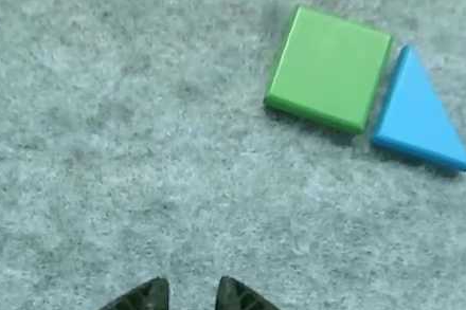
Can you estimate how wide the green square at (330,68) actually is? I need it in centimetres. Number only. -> 3.5
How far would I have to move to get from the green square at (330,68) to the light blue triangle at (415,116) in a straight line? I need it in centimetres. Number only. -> 3.4
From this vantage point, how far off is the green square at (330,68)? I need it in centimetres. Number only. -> 16.4
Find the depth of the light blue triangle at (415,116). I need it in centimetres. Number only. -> 16.6
